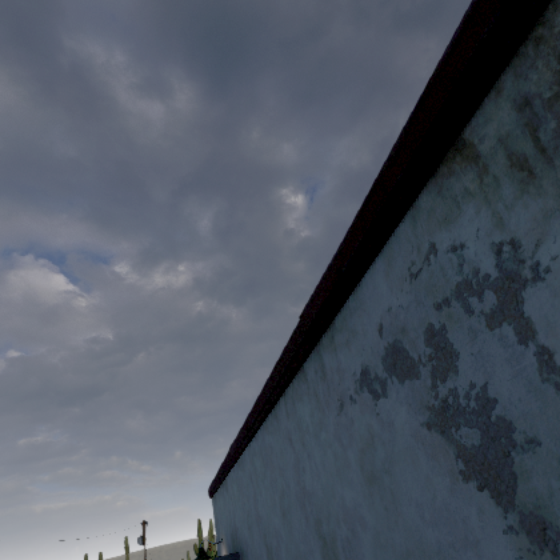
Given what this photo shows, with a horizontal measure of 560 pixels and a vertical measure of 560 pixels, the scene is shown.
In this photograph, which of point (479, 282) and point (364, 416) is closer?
point (479, 282)

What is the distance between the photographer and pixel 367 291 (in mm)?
2605

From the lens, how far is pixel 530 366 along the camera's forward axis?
4.66 feet

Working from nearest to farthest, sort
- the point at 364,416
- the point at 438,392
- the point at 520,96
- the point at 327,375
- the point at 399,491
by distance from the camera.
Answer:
the point at 520,96 → the point at 438,392 → the point at 399,491 → the point at 364,416 → the point at 327,375

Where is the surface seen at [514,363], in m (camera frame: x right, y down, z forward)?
(0.88, 0.31, 1.49)

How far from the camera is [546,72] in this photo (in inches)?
55.3

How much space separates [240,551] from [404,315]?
7313 mm

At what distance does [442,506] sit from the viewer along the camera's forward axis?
6.17 ft

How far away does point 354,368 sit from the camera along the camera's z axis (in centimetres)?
280

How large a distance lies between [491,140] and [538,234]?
44cm

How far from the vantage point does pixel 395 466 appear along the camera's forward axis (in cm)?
229

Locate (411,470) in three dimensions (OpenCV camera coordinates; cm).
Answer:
(71, 102, 213)

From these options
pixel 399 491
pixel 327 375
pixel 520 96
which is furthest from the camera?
pixel 327 375

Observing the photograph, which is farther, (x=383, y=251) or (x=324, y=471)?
(x=324, y=471)

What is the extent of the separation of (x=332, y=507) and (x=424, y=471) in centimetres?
148

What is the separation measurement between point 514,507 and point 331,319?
180cm

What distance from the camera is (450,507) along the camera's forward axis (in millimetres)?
1822

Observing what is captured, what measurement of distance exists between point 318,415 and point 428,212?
210 cm

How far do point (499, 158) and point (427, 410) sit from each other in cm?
118

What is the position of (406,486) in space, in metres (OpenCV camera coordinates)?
(0.70, 1.14, 2.18)

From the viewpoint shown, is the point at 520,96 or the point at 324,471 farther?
the point at 324,471

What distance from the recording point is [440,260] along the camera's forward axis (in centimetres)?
192

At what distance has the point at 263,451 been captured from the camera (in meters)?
5.44
